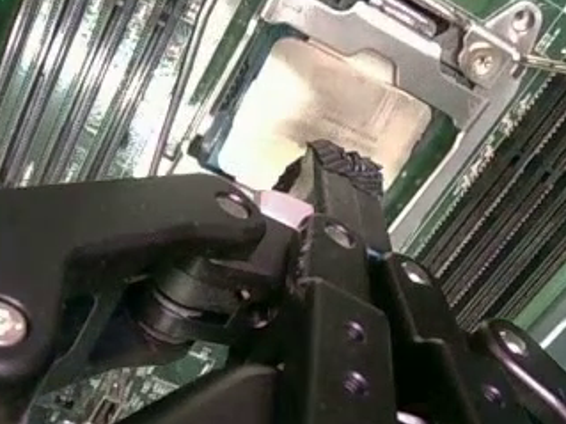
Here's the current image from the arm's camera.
**Question:** What distance is the cover @ (245, 9) from the camera at in cm? Leave out the unit.
**Answer:** 16.4

**Question:** Which of the two, point (494, 224) or point (343, 290), is further from the camera?
**Answer:** point (494, 224)

**Question:** Compare the depth of point (440, 165) and point (334, 382). Which is farther?
**Answer:** point (440, 165)

**Question:** The cpu @ (330, 109) — depth in cm? Leave out the unit.
**Answer:** 17.0

**Question:** Can you tell how far point (501, 139) is from the camera in cm? Leave out the unit.
**Answer:** 18.4

**Question:** Checking: how far is point (22, 128) from point (494, 224) in cm? Leave out the unit.
**Answer:** 12.8

